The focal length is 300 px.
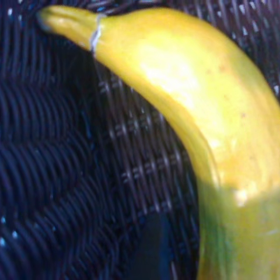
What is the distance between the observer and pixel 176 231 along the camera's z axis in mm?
139

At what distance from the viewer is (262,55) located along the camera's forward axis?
0.14 m

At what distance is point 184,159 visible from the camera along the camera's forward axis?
5.44 inches

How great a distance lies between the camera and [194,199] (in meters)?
0.14

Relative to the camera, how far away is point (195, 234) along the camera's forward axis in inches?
5.49

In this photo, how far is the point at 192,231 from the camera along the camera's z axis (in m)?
0.14

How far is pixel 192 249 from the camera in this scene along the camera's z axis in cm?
14.0
